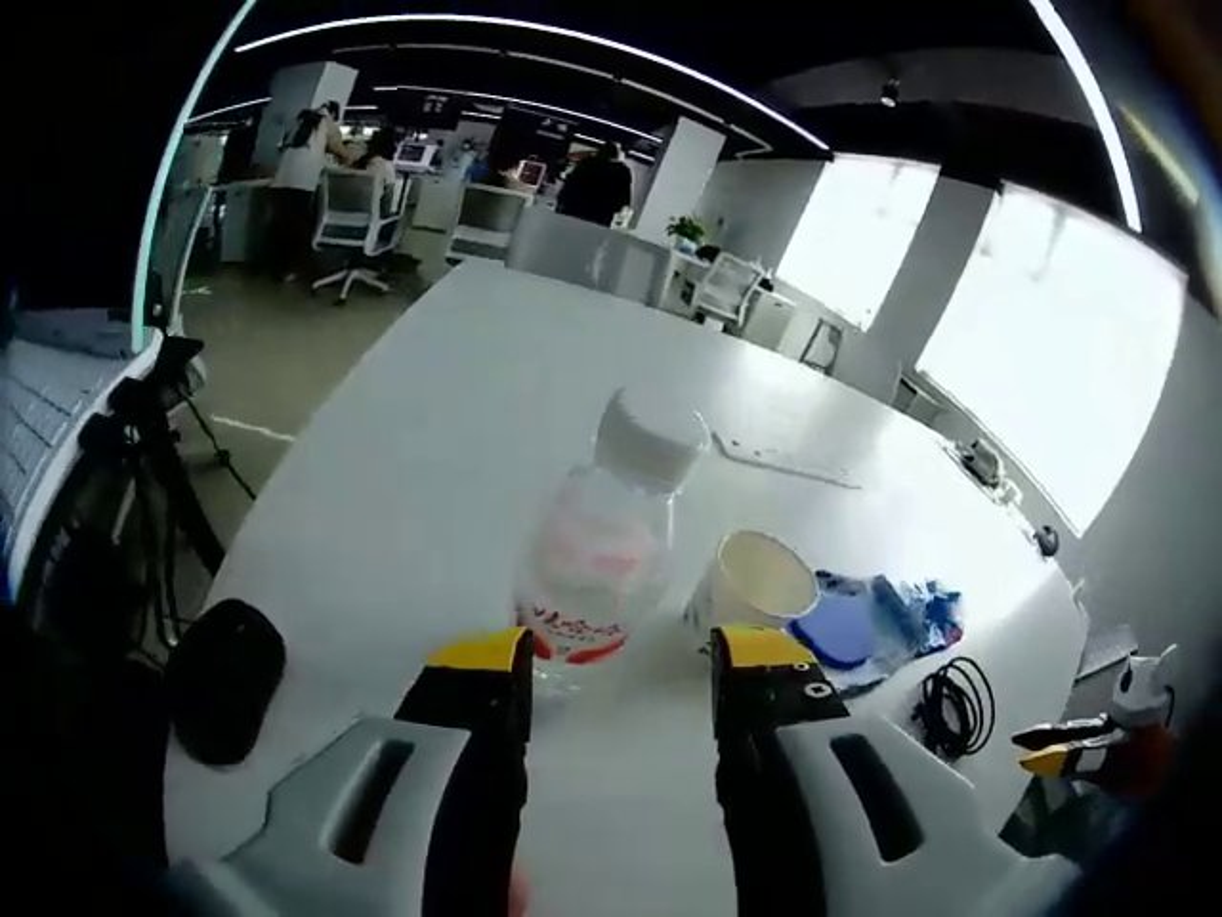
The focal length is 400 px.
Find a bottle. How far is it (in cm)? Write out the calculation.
Position in the image: (596, 568)
Opposite edges: (544, 508), (669, 555)
Size in pixels = sqrt((669 - 544)^2 + (555 - 508)^2) = 134 px
Real size: about 4.7 cm
Distance from the camera = focal length * real size / size in pixels = 400 * 4.7 / 134 = 14.0 cm
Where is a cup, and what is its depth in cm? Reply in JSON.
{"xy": [753, 572], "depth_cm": 23.9}
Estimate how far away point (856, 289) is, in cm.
305.0
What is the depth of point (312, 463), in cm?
25.1
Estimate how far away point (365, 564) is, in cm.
21.4
